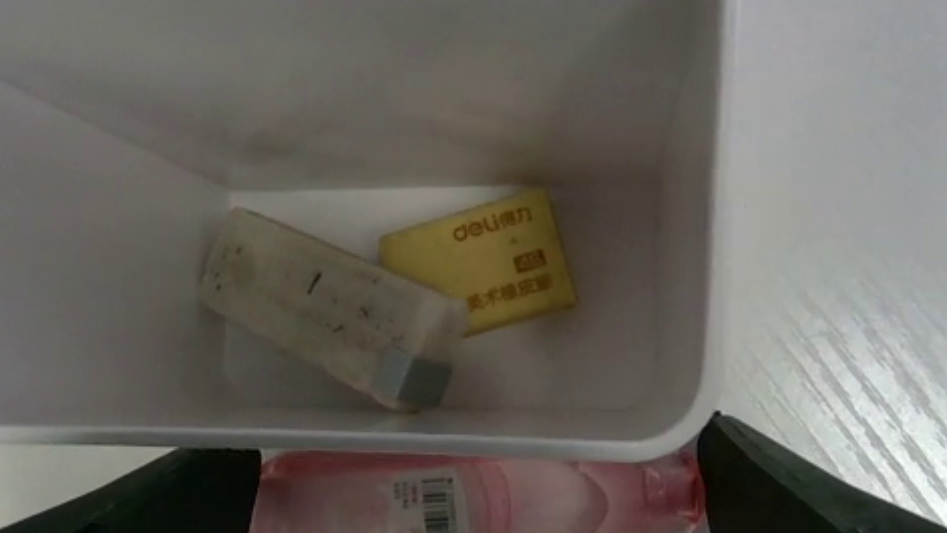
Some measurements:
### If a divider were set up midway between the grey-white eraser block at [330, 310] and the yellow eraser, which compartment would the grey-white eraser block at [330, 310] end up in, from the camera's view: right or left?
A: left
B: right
A

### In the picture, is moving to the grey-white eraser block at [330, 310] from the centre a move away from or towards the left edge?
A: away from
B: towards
B

